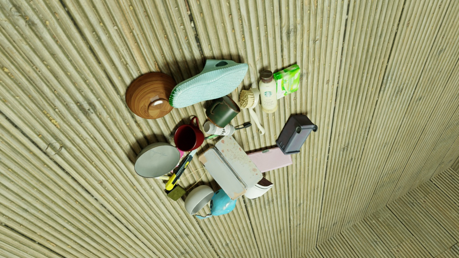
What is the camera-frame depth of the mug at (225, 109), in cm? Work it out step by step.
Edge pixels: (232, 99), (210, 121)
Actual size across the line of sight ≈ 9.8 cm
Apparent size = √((232 - 210)² + (121 - 99)²) = 31 px
Focal length ≈ 330 px
Depth = focal length · actual size / apparent size = 330 · 9.8 / 31 = 104.3 cm
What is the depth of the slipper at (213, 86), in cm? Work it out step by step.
Edge pixels: (171, 91), (247, 71)
Actual size across the line of sight ≈ 22.5 cm
Apparent size = √((247 - 171)² + (91 - 71)²) = 79 px
Depth = focal length · actual size / apparent size = 330 · 22.5 / 79 = 94.0 cm
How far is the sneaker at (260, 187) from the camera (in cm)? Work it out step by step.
Edge pixels: (247, 198), (269, 181)
Actual size across the line of sight ≈ 12.0 cm
Apparent size = √((269 - 247)² + (198 - 181)²) = 28 px
Depth = focal length · actual size / apparent size = 330 · 12.0 / 28 = 141.4 cm
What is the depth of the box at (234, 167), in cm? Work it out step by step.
Edge pixels: (209, 148), (244, 193)
Actual size across the line of sight ≈ 21.1 cm
Apparent size = √((244 - 209)² + (193 - 148)²) = 57 px
Depth = focal length · actual size / apparent size = 330 · 21.1 / 57 = 122.2 cm
